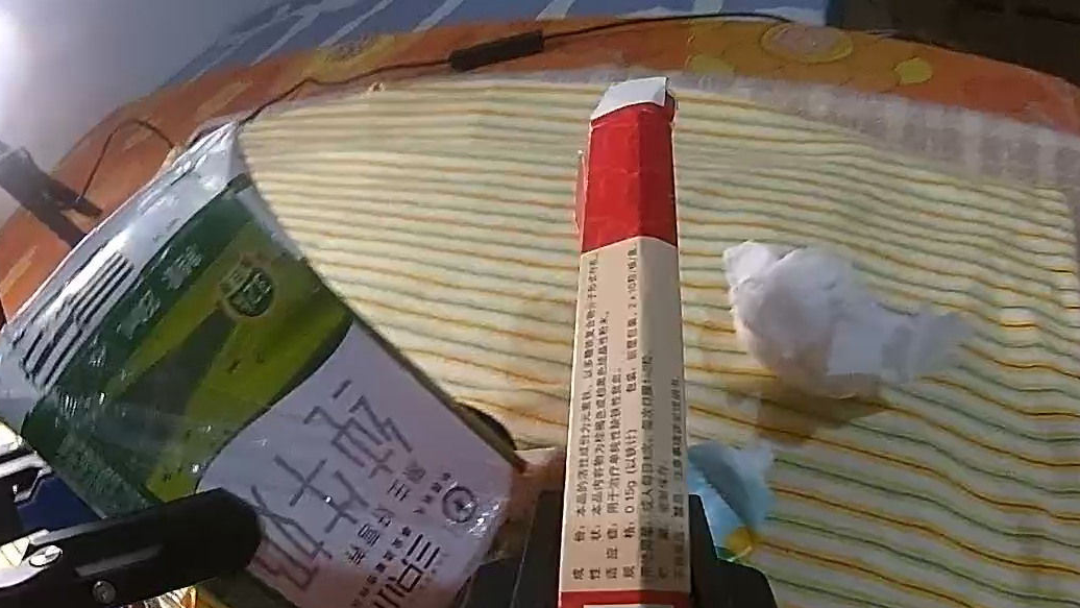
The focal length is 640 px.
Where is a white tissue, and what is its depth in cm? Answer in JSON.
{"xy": [804, 315], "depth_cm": 17.7}
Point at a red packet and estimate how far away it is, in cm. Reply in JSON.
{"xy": [624, 574], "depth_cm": 8.2}
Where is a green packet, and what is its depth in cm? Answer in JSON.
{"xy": [185, 353], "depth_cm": 11.7}
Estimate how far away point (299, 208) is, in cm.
32.1
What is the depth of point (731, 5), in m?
0.48
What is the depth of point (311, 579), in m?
0.13
